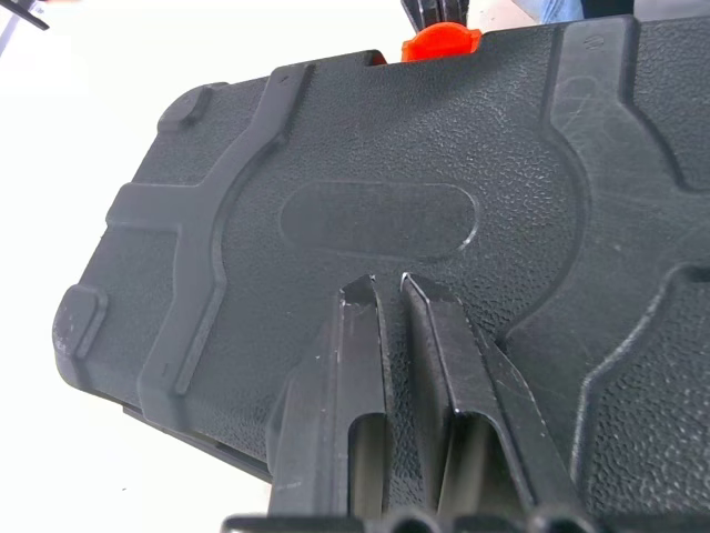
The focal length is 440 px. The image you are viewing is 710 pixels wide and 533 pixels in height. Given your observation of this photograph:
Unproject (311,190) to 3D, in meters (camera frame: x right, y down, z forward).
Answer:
(-0.013, -0.025, 0.138)

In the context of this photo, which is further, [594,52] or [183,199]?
[183,199]

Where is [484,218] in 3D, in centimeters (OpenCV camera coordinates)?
(3.2, -1.3, 10.8)

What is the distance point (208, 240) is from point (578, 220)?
11.1 cm

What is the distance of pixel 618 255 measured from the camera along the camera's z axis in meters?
0.091

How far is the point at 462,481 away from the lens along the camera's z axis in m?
0.065

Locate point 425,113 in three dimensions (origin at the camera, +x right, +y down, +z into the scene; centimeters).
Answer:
(2.1, -4.6, 13.0)

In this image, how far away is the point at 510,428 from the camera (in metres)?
0.059

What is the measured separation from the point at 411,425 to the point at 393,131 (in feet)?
0.281

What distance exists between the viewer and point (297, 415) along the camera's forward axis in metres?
0.062

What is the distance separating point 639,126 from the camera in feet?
0.331

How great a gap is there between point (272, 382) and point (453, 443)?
0.067m

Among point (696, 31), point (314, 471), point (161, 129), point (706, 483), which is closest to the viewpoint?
point (314, 471)

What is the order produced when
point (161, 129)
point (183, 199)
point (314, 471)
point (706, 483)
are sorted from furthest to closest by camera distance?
point (161, 129)
point (183, 199)
point (706, 483)
point (314, 471)

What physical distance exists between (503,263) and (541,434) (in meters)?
0.048

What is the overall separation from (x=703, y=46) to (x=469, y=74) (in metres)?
0.057

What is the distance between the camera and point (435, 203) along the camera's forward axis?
11.6 cm

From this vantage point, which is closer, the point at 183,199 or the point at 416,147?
the point at 416,147

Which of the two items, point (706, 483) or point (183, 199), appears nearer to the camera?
point (706, 483)

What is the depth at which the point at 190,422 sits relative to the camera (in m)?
0.130

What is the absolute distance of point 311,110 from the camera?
0.496 feet

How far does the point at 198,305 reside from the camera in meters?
0.137
